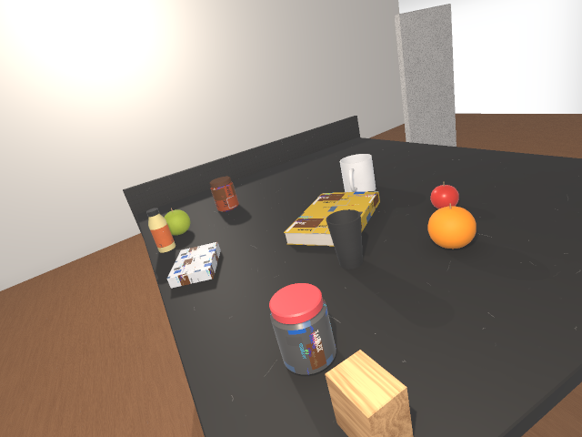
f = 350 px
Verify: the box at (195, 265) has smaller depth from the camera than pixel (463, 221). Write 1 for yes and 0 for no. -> 0
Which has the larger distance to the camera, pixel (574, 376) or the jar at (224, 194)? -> The jar at (224, 194)
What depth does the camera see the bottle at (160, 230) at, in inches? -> About 36.8 in
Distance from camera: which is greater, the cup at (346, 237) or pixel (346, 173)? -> Pixel (346, 173)
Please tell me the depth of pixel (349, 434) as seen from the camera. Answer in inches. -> About 14.8 in
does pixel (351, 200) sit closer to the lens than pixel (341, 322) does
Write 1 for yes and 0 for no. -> 0
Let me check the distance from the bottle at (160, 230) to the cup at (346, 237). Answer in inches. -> About 21.0 in
